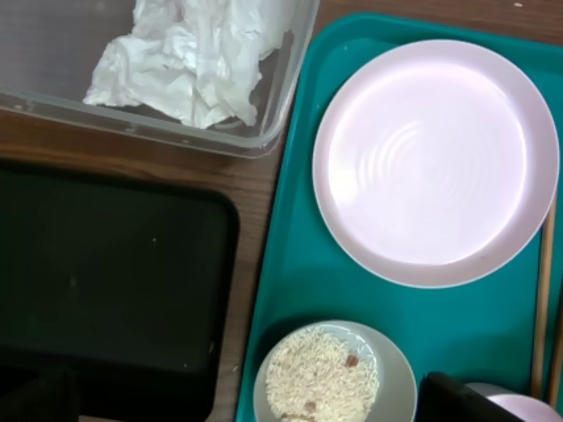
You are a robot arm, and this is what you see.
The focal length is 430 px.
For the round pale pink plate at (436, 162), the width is 18 cm.
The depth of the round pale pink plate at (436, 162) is 34 cm.
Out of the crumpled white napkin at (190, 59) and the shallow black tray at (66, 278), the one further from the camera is the shallow black tray.
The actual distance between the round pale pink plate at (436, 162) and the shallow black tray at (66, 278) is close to 31 cm.
